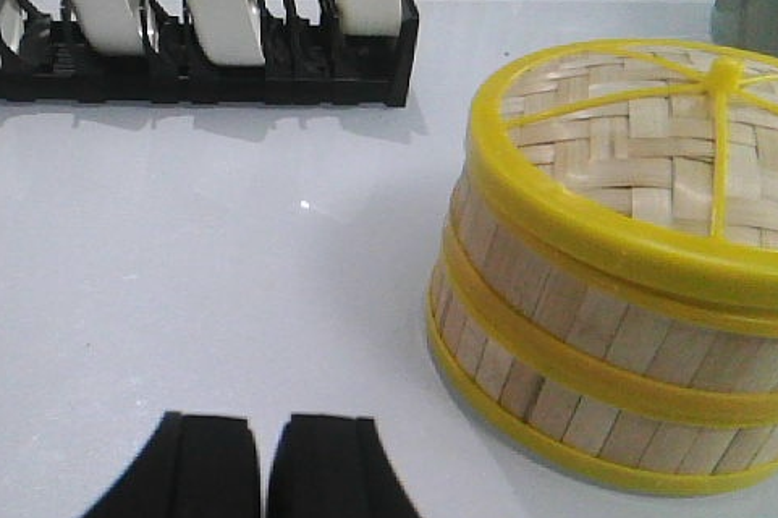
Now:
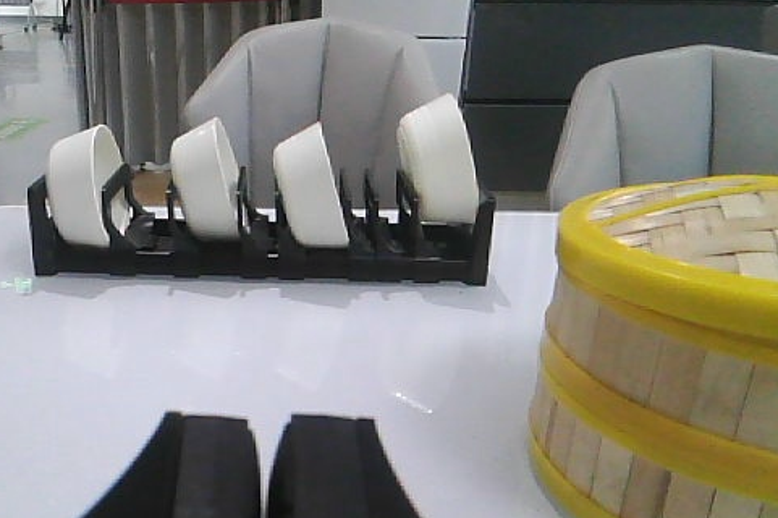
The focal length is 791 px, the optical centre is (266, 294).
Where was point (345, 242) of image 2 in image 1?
[261, 61]
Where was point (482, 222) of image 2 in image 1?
[405, 40]
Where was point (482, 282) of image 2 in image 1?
[402, 103]
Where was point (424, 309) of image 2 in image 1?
[341, 141]
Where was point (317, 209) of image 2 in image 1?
[230, 30]
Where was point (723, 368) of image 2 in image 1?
[602, 302]
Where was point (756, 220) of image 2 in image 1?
[659, 143]
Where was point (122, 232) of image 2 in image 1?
[14, 48]
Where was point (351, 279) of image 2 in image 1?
[268, 102]
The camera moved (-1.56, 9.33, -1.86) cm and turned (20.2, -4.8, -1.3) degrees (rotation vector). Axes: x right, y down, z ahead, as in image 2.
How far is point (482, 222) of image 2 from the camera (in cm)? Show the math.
In image 1: (405, 40)
Lens distortion: small
With the camera's turn undone = (405, 40) rotated by (-20.2, 4.8, 1.3) degrees = (469, 329)
Parallax in y = 329 − 222 = 107 px
Pixels from centre = 329 − 294 = 35 px
Depth = (focal length × move down − pixels from centre × move ahead) / parallax = (791 × 9.33 − 35 × (-1.86)) / 107 = (7380.03 − (-65.1)) / 107 = 7445.13 / 107 = 69.6 cm
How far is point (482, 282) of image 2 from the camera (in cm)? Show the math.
In image 1: (402, 103)
Lens distortion: small
With the camera's turn undone = (402, 103) rotated by (-20.2, 4.8, 1.3) degrees = (470, 389)
Parallax in y = 389 − 282 = 107 px
Pixels from centre = 389 − 294 = 95 px
Depth = (focal length × move down − pixels from centre × move ahead) / parallax = (791 × 9.33 − 95 × (-1.86)) / 107 = (7380.03 − (-176.7)) / 107 = 7556.73 / 107 = 70.6 cm
